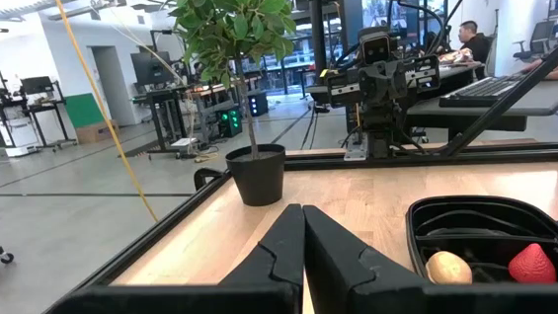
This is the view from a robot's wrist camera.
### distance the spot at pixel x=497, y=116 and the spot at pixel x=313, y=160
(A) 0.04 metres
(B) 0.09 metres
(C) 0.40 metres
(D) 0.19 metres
(C)

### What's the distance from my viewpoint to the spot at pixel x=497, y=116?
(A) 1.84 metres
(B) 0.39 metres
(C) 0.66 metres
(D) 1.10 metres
(C)

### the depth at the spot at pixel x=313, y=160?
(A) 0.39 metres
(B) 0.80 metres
(B)

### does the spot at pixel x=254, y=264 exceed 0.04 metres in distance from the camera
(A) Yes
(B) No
(A)

